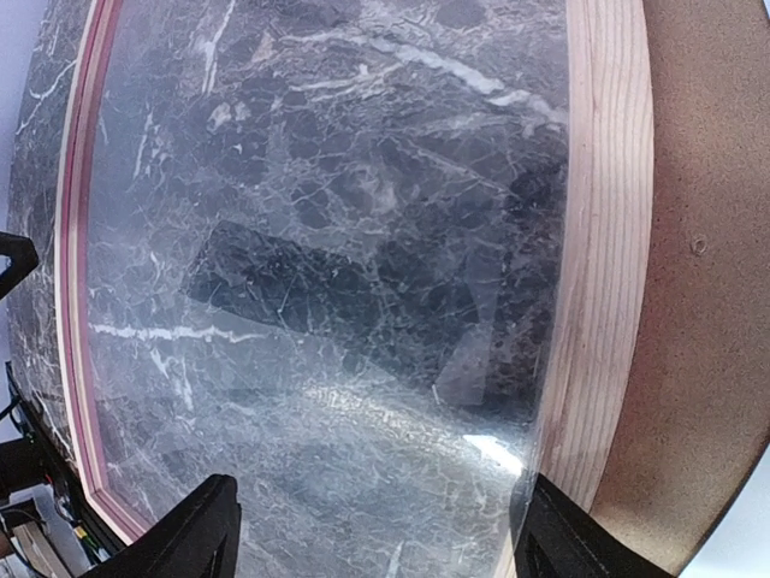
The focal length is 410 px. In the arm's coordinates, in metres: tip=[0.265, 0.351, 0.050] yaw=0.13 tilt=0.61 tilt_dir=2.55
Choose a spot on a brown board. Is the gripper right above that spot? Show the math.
Brown board: pixel (698, 241)
Spot straight below the gripper: (430, 444)
Gap right in the image ≈ 0.076 m
Gap up in the image ≈ 0.064 m
Image right, in the arm's axes = (cos(yaw), sin(yaw)) = (cos(0.13), sin(0.13)) = (0.992, 0.130)
Image up, in the arm's axes = (-sin(yaw), cos(yaw)) = (-0.130, 0.992)
Move = gap right × image right + gap up × image up = 0.076 × (0.992, 0.130) + 0.064 × (-0.130, 0.992) = (0.067, 0.073) m
Target = tip + move = (0.265, 0.351) + (0.067, 0.073) = (0.332, 0.424) m
Distance to move = √(0.067² + 0.073²) = 0.099 m
Lined up (within 0.02 m)? 0.099 ≥ 0.02, so no
